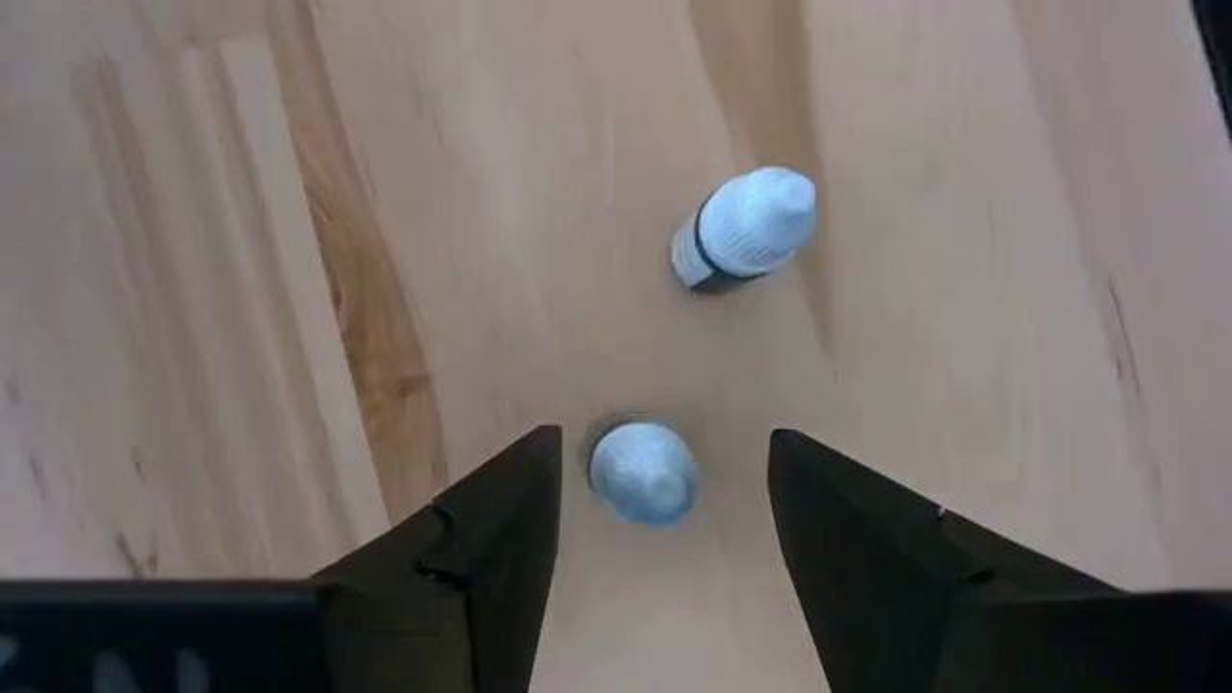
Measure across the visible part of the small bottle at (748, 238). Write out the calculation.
Physical size: about 1.7 cm
Opposite edges: (728, 184), (762, 274)
Size in the image = sqrt((762 - 728)^2 + (274 - 184)^2) = 96 px
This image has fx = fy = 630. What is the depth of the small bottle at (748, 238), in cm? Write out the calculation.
Depth = focal length * physical size / size in the image = 630 * 1.7 / 96 = 11.2 cm
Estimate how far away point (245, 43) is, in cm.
13.6
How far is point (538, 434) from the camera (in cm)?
10.2
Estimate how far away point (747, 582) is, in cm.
14.2
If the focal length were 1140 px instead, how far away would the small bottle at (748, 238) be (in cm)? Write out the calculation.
Depth = focal length * physical size / size in the image = 1140 * 1.7 / 96 = 20.2 cm
